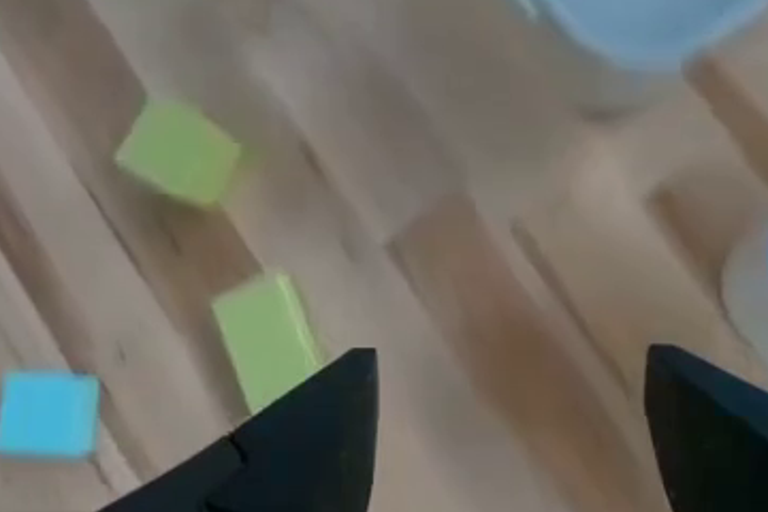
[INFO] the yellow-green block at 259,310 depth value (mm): 261
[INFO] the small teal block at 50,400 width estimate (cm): 3.6
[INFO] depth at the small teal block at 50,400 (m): 0.264
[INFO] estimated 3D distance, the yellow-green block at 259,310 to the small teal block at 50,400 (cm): 8.9
